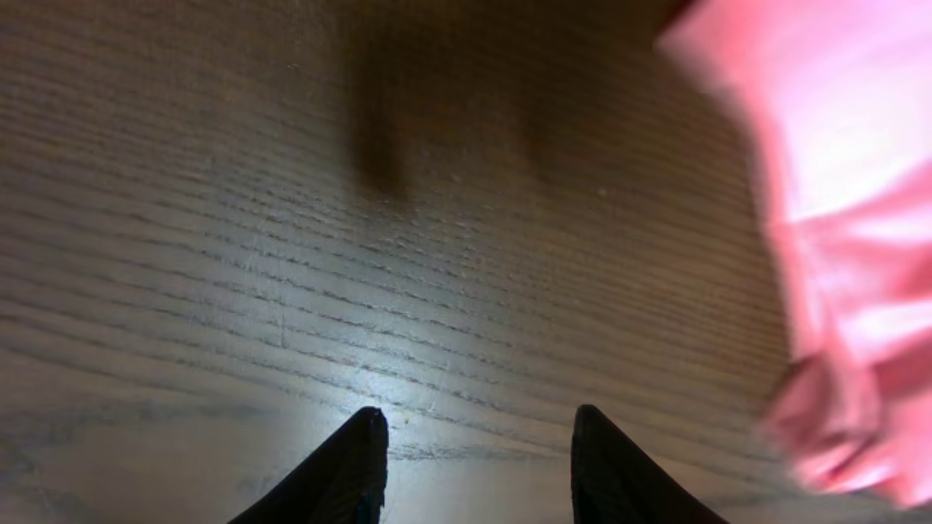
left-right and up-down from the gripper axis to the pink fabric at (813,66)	0.106 meters to the right, 0.063 meters up.
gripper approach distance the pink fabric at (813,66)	0.086 meters.
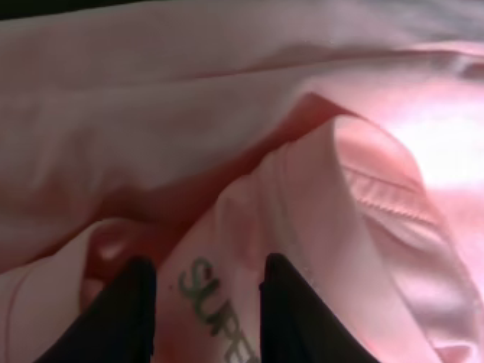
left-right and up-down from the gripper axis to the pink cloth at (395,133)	0.053 meters to the right, 0.012 meters up.
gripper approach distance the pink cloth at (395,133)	0.039 meters.
